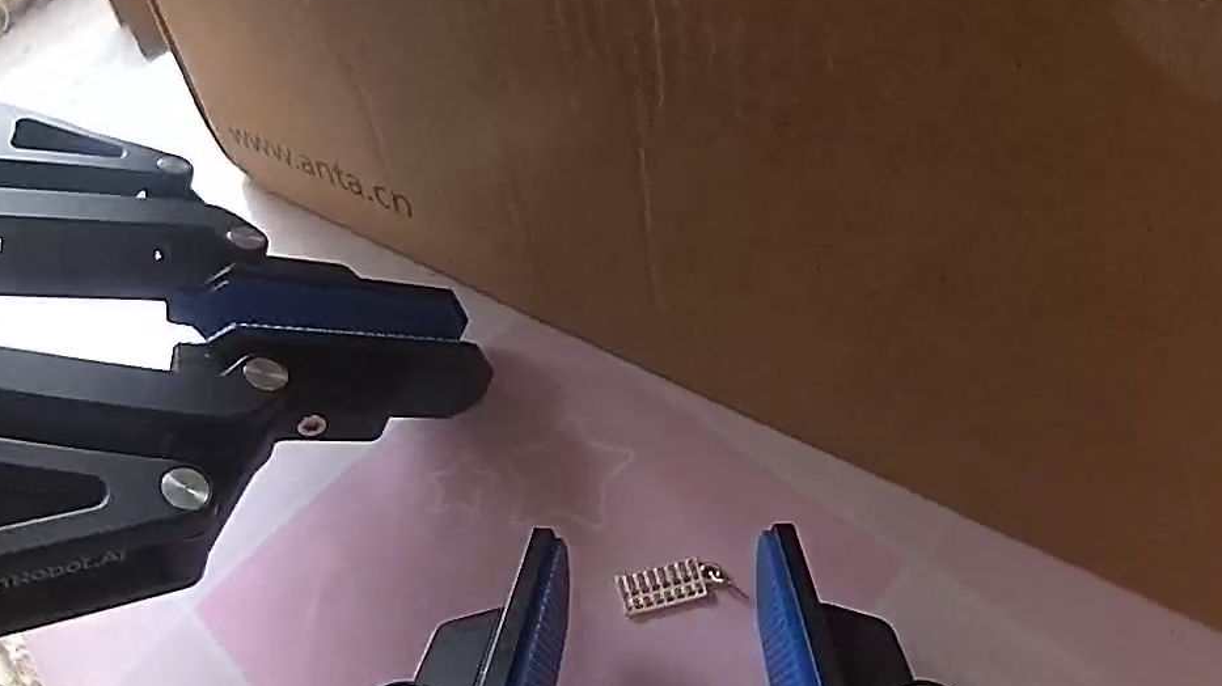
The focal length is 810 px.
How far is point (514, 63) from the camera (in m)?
0.097
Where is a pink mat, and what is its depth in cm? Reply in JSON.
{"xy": [384, 613], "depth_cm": 11.6}
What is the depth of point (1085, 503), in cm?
9.9
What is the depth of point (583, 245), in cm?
12.1
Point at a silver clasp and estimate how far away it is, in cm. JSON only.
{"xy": [668, 587], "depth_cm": 11.4}
